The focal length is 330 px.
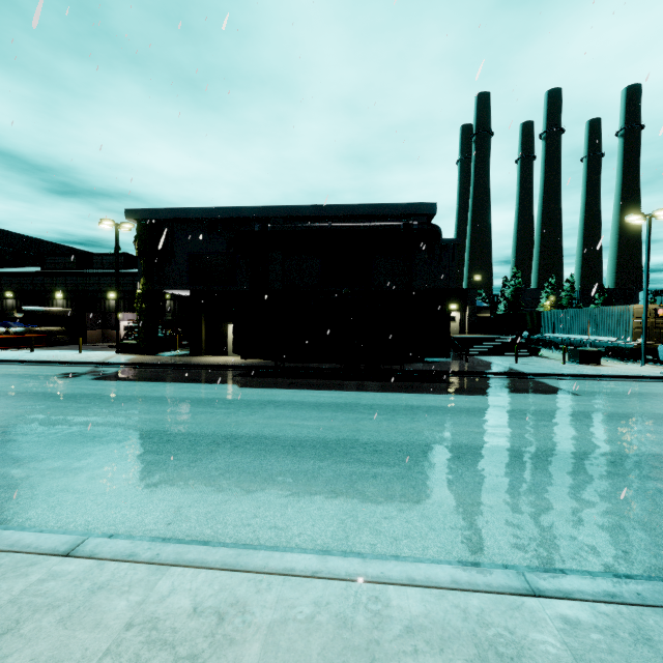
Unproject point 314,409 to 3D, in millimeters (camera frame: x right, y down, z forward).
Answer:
(-569, 2605, 11039)

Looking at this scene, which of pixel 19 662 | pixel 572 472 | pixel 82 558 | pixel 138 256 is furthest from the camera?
pixel 138 256

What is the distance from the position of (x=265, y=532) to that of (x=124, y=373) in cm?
1685

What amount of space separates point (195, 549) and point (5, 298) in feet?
156

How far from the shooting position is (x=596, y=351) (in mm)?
21938

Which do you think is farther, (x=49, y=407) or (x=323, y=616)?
(x=49, y=407)

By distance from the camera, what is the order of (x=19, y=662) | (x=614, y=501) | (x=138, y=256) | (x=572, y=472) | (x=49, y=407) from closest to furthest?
(x=19, y=662), (x=614, y=501), (x=572, y=472), (x=49, y=407), (x=138, y=256)

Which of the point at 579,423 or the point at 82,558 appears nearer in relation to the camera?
the point at 82,558

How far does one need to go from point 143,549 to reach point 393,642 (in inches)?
113

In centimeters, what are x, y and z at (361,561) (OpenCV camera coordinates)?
(33, 254, 366)

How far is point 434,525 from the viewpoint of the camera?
4.80m

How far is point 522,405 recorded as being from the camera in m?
11.9

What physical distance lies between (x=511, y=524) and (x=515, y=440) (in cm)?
402

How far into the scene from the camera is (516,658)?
2.65 metres

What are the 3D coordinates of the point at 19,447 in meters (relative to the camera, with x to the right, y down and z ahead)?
(-7.11, 2.63, 7.55)

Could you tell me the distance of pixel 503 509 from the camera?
5254mm

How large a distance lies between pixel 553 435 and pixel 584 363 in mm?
17228

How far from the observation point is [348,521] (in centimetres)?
488

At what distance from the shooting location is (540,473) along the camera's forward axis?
651 cm

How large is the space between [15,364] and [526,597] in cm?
2773

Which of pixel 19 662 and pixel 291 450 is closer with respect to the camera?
pixel 19 662

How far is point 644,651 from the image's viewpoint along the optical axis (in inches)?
107

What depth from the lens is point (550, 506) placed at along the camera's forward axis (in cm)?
536
